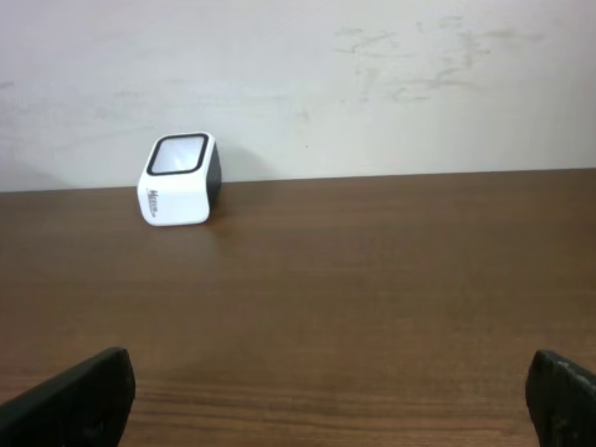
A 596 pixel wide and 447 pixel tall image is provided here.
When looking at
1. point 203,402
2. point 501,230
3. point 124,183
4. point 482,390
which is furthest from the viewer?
point 124,183

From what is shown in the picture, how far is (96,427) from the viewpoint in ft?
0.280

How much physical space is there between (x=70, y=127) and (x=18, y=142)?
0.339 feet

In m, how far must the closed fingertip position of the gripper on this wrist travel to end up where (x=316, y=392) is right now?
0.218

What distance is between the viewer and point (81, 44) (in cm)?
59.1

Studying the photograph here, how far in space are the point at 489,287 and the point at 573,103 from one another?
34.5 cm

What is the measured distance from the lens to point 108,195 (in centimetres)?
67.3

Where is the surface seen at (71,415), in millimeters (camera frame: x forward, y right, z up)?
(77, -42, -35)

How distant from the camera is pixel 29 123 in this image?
2.186 ft

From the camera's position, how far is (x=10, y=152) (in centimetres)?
69.8

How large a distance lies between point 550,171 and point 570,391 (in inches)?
23.76

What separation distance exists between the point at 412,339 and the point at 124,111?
542mm

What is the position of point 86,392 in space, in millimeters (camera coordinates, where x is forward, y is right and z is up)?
(81, -41, -33)

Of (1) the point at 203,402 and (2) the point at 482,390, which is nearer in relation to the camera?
(2) the point at 482,390

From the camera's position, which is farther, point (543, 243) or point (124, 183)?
point (124, 183)

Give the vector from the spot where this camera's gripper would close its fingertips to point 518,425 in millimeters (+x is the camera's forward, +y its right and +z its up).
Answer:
(155, 136, -97)

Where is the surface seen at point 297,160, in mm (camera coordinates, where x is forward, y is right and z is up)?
(633, 0, 98)

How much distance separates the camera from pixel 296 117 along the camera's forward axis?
0.598 meters

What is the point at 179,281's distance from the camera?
1.438 ft

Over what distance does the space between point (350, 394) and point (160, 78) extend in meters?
0.514

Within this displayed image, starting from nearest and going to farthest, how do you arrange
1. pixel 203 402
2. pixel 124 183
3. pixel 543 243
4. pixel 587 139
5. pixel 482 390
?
pixel 482 390 < pixel 203 402 < pixel 543 243 < pixel 587 139 < pixel 124 183

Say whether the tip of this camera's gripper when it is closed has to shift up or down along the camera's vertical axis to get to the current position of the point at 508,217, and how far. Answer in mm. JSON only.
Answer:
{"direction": "up", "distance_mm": 41}

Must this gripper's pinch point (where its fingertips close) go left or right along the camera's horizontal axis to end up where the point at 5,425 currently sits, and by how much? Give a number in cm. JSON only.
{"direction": "left", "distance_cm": 5.1}

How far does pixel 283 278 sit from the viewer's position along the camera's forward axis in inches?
16.54

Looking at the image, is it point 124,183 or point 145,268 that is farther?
point 124,183

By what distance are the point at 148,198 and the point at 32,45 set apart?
0.299 m

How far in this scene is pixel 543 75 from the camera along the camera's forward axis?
1.701 ft
